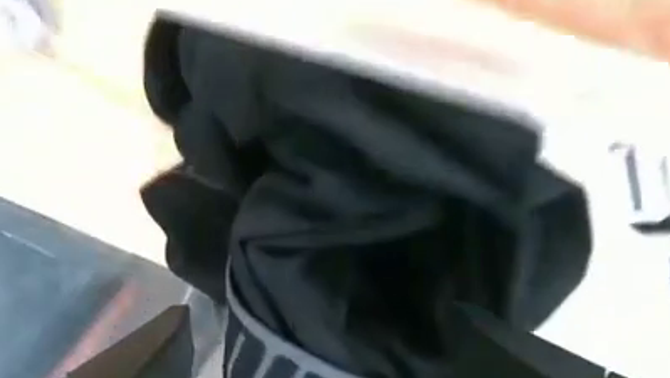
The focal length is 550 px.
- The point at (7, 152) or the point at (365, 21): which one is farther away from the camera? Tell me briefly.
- The point at (7, 152) lies farther out.
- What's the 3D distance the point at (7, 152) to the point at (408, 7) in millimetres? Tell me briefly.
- Roughly 221 mm in a straight line.
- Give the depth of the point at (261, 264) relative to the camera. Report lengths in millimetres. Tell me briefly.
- 123 mm, roughly.
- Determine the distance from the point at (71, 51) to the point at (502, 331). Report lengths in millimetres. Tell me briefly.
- approx 244 mm
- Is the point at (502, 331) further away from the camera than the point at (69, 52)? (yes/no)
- No
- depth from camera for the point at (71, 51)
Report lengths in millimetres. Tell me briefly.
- The camera is 256 mm from the point at (71, 51).
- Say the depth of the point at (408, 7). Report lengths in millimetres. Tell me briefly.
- That's 241 mm.
